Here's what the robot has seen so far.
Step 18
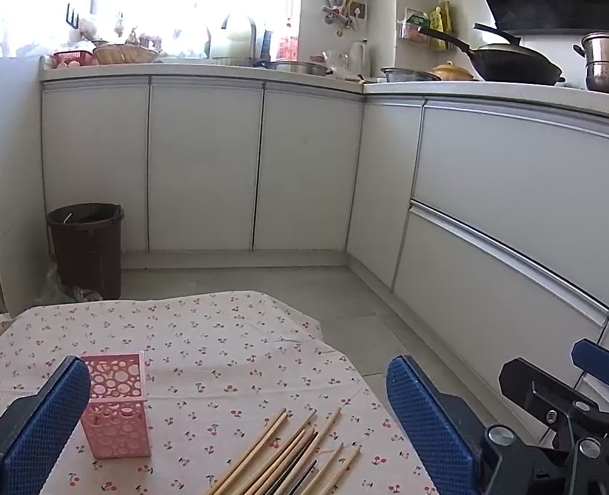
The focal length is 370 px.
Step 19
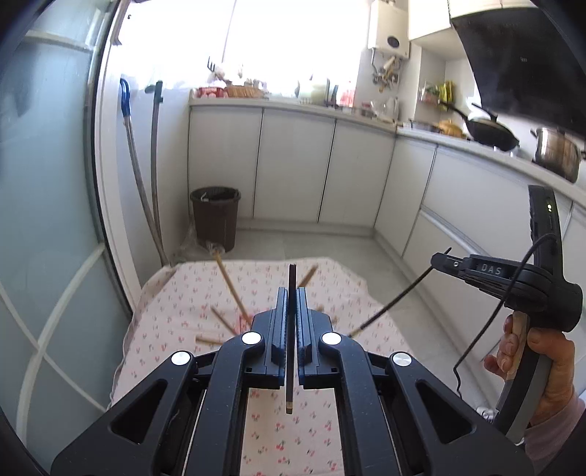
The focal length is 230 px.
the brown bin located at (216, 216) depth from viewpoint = 101.4cm
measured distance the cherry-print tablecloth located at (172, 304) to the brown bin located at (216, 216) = 60.9cm
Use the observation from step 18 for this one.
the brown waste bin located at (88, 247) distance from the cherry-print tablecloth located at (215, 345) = 66.1cm
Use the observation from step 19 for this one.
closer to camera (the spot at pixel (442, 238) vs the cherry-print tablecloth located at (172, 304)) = the cherry-print tablecloth located at (172, 304)
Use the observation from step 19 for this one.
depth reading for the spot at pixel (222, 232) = 107.2cm
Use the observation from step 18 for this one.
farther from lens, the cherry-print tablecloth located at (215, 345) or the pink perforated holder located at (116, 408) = the cherry-print tablecloth
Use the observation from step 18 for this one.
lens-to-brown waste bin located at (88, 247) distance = 94.9cm
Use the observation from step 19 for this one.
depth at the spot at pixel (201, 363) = 6.8cm
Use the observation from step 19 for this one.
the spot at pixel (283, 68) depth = 143.8cm
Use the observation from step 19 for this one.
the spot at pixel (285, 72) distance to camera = 145.5cm
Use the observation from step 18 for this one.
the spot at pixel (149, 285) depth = 123.4cm
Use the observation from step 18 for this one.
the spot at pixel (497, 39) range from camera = 103.8cm
